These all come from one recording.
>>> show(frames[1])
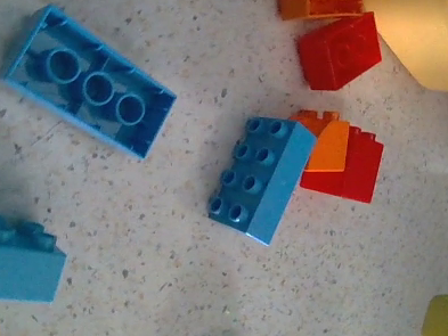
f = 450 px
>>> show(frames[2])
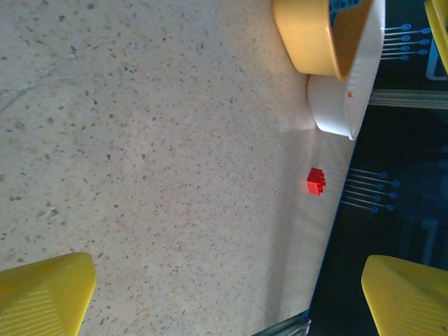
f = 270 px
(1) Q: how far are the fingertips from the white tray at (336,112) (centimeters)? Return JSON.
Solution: {"result_cm": 38}
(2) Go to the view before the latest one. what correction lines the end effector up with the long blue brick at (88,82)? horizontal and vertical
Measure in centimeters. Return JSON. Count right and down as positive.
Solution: {"right_cm": -5, "down_cm": -2}
